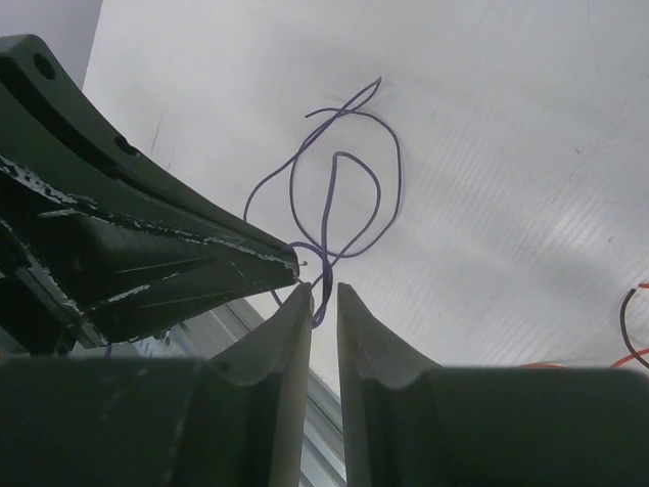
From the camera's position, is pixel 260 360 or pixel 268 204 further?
pixel 268 204

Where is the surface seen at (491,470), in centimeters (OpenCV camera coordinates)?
(1.2, 1.6, 2.8)

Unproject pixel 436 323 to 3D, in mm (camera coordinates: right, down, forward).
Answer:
(72, 52, 255)

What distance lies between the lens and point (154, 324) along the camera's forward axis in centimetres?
15.8

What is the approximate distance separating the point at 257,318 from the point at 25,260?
246mm

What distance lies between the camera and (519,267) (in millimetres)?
225

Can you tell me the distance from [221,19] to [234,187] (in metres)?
0.16

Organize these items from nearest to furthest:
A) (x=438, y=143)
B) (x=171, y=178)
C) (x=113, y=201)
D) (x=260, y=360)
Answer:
(x=260, y=360), (x=113, y=201), (x=171, y=178), (x=438, y=143)

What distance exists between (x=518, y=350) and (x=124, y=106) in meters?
0.50

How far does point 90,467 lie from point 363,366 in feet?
0.17

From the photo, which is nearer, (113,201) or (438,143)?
(113,201)

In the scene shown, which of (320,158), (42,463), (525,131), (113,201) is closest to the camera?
(42,463)

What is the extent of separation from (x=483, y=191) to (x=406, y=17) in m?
0.13

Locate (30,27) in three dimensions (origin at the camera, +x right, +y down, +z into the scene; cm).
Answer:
(-38.5, -28.3, 52.3)

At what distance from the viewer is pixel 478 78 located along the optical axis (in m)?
0.24

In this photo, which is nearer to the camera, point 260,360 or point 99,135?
point 260,360

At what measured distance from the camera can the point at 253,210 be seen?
13.91 inches

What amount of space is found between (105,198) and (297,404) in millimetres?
86

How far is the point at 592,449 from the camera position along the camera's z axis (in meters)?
0.03

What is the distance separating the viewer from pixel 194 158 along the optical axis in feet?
1.32

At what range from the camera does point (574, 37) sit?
20.9cm

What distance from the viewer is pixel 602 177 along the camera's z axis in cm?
20.2

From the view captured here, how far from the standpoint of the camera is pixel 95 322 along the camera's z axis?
144 millimetres
